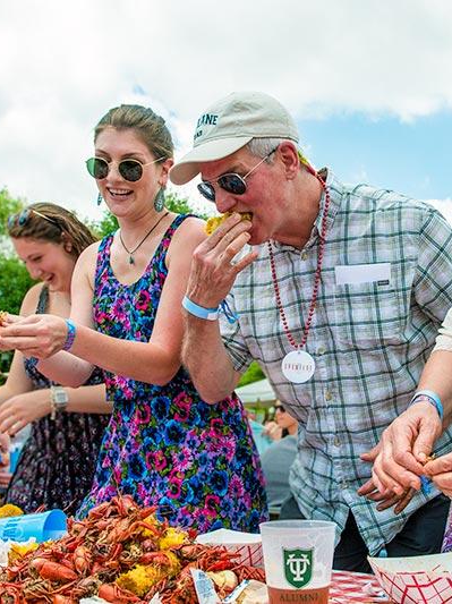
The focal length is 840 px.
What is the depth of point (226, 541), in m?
1.91
